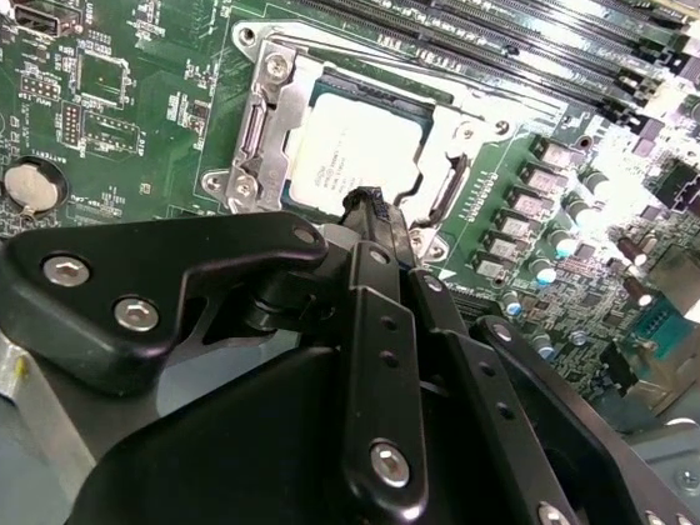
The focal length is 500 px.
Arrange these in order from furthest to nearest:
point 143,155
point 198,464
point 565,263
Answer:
point 565,263 → point 143,155 → point 198,464

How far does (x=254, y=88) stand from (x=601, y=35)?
0.116 metres

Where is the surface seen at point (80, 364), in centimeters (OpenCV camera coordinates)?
(-3.8, 1.4, 6.9)

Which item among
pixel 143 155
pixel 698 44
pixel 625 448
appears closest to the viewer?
pixel 625 448

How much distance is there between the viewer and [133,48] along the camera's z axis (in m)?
0.165

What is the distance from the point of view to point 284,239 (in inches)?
4.27

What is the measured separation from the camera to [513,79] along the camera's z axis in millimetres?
170

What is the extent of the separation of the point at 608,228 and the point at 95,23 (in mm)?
206

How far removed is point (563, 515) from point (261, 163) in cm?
14.6

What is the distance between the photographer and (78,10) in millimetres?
158

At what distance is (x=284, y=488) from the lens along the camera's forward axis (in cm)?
6.4

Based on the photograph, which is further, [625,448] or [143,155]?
[143,155]

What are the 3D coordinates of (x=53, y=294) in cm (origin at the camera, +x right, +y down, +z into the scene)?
(-4.1, 0.4, 6.7)

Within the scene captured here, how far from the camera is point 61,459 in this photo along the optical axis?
0.223ft

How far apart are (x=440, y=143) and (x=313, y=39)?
0.182 ft

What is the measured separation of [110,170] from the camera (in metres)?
0.189

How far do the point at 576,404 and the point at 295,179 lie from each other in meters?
0.119

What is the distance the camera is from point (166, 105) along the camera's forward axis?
0.575 feet

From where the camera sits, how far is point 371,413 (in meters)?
0.072

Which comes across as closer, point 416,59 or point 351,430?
point 351,430

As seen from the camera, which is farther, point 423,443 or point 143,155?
point 143,155

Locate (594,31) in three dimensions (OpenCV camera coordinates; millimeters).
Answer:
(80, -75, 160)
